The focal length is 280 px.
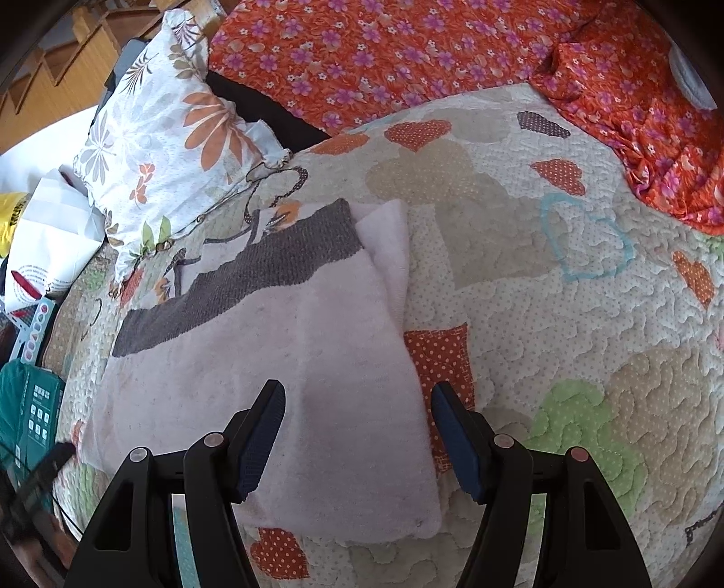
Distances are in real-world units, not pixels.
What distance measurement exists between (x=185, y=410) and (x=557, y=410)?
0.237m

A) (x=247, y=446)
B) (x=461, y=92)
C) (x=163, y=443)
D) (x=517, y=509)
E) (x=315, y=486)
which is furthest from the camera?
(x=461, y=92)

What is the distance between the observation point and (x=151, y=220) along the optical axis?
1.219ft

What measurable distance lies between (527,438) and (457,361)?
0.205 ft

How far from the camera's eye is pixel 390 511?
94 mm

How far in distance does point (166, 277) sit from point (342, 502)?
0.388 meters

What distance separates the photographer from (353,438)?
11.4cm

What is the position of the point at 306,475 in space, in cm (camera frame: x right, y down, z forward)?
(-2.4, 7.6, 11.2)

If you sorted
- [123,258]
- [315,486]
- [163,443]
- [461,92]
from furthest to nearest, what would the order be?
1. [123,258]
2. [461,92]
3. [163,443]
4. [315,486]

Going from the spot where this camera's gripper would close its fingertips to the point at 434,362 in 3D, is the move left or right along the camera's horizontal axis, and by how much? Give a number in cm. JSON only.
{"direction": "right", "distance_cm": 4.4}

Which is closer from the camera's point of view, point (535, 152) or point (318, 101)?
point (535, 152)

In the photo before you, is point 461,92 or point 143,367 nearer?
point 143,367

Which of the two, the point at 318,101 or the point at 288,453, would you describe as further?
the point at 318,101

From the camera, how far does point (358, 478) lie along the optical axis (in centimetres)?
10.5

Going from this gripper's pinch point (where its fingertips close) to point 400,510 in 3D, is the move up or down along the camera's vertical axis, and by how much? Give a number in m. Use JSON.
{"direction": "down", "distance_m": 0.046}

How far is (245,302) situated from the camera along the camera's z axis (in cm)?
19.9

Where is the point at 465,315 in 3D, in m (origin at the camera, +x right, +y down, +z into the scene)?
(0.069, 0.003, 0.168)

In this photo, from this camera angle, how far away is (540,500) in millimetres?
93

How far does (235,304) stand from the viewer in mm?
208

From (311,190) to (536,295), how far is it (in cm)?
25.4

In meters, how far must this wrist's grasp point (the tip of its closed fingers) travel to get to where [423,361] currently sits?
0.051

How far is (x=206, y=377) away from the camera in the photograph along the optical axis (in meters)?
0.169

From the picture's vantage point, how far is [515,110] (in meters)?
0.264

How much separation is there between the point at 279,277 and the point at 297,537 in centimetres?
18.1

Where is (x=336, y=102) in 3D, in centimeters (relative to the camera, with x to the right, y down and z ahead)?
(-3.6, -35.0, 36.9)

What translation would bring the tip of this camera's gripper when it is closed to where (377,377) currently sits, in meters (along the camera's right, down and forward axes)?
(0.008, -0.006, -0.003)

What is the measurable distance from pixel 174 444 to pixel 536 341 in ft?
0.822
